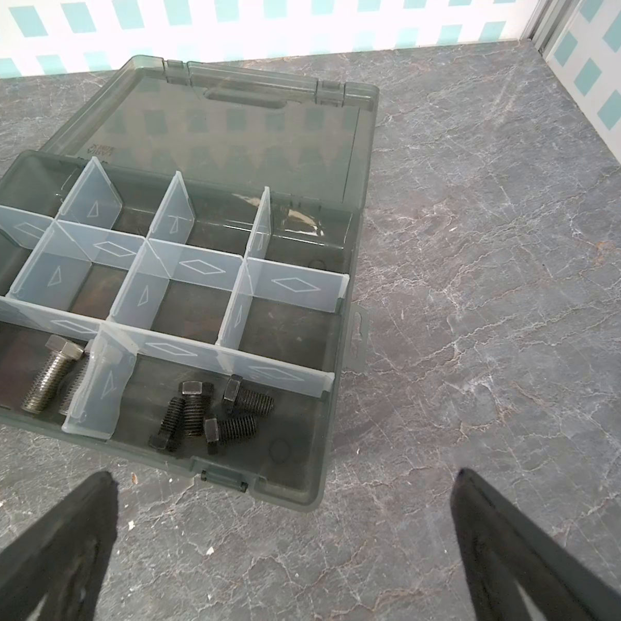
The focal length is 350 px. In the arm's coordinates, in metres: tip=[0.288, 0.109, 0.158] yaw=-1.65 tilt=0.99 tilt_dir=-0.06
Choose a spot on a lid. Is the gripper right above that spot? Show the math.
Lid: pixel (246, 128)
Spot straight below the gripper: (288, 504)
Offset right in the image ≈ -0.041 m
Offset up in the image ≈ 0.338 m
Image right, in the arm's axes = (cos(yaw), sin(yaw)) = (cos(-1.65), sin(-1.65)) = (-0.079, -0.997)
Image up, in the arm's axes = (-sin(yaw), cos(yaw)) = (0.997, -0.079)
Move = offset right × image right + offset up × image up = -0.041 × (-0.079, -0.997) + 0.338 × (0.997, -0.079) = (0.340, 0.014) m
Goal = tip + move = (0.288, 0.109) + (0.340, 0.014) = (0.628, 0.123) m
Length of the move = √(0.340² + 0.014²) = 0.340 m
Lined up (within 0.02 m)? 0.340 ≥ 0.02, so no
